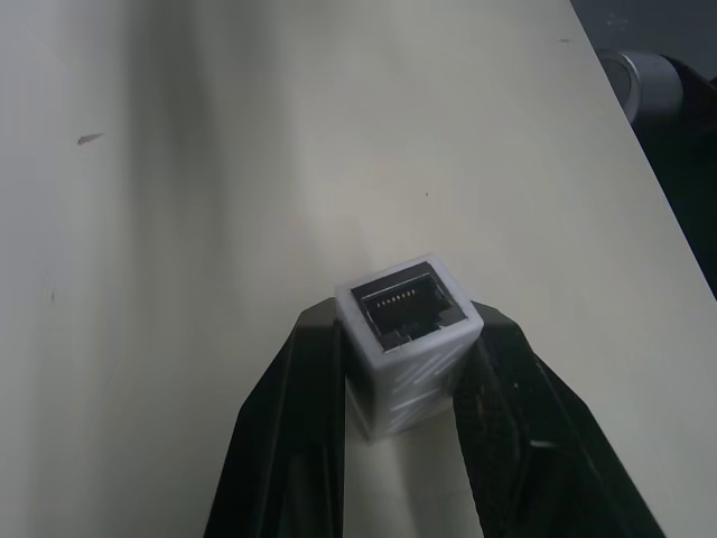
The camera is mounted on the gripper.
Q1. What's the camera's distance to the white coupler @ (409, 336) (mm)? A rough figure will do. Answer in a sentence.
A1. The range from the camera to the white coupler @ (409, 336) is 73 mm.

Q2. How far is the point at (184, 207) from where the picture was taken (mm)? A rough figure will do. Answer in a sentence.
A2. In camera coordinates, the point at (184, 207) has a depth of 121 mm.

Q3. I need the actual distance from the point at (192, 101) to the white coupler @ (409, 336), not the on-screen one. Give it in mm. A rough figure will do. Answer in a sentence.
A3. The real-world distance between the point at (192, 101) and the white coupler @ (409, 336) is approximately 111 mm.

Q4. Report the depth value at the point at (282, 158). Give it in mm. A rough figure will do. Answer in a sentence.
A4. The distance between the lens and the point at (282, 158) is 132 mm.

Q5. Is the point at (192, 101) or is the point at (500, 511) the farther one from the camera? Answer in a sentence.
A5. Of the point at (192, 101) and the point at (500, 511), the one sitting further away is the point at (192, 101).

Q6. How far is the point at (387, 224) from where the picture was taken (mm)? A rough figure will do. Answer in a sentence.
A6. The image puts the point at (387, 224) at a depth of 124 mm.

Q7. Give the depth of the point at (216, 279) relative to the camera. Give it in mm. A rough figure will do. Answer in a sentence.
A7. The camera sees the point at (216, 279) at a depth of 112 mm.

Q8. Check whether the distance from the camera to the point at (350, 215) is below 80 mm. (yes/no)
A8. No.

